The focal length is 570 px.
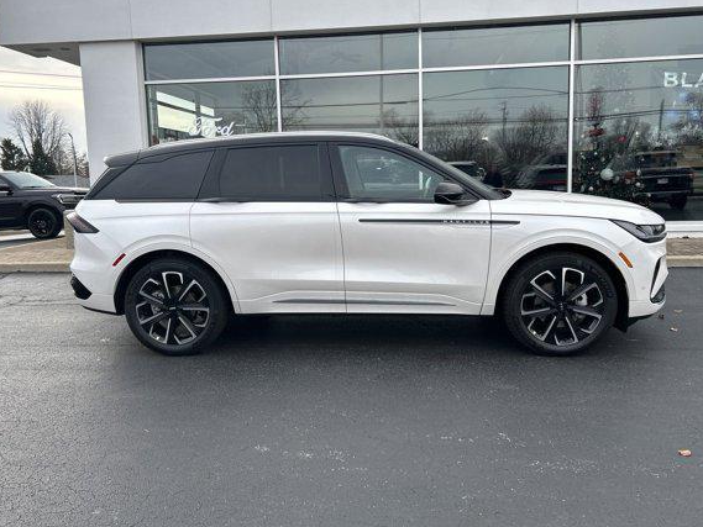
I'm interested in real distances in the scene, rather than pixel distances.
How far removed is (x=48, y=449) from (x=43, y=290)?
510 cm

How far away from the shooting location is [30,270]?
29.8 ft

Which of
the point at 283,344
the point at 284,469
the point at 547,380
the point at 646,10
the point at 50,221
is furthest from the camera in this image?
the point at 50,221

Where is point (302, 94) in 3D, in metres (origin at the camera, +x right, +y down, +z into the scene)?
(-0.98, -3.35, 11.14)

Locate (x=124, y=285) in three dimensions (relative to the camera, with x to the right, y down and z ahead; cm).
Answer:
(-197, 19, 490)

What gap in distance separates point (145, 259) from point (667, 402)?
13.4ft

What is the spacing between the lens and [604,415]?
359 centimetres

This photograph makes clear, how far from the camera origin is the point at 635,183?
10611mm

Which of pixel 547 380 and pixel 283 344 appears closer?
pixel 547 380

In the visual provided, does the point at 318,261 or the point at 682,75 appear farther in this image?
the point at 682,75

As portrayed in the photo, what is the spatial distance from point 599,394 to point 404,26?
332 inches

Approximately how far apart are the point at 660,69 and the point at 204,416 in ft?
34.0

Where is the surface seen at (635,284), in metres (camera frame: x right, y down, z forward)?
(2.20, 0.16, 4.40)

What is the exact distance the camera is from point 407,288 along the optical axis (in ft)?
14.9

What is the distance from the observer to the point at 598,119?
34.6 feet

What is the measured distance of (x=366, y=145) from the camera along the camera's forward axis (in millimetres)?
4674

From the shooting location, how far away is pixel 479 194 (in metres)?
4.51

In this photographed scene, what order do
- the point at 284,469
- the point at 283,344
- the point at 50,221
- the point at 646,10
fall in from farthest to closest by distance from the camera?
the point at 50,221, the point at 646,10, the point at 283,344, the point at 284,469

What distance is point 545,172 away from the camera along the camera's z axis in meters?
10.7

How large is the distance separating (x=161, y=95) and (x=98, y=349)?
7.70 metres

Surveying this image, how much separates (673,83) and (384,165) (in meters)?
8.36

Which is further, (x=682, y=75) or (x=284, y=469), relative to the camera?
(x=682, y=75)

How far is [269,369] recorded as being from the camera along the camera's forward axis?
178 inches
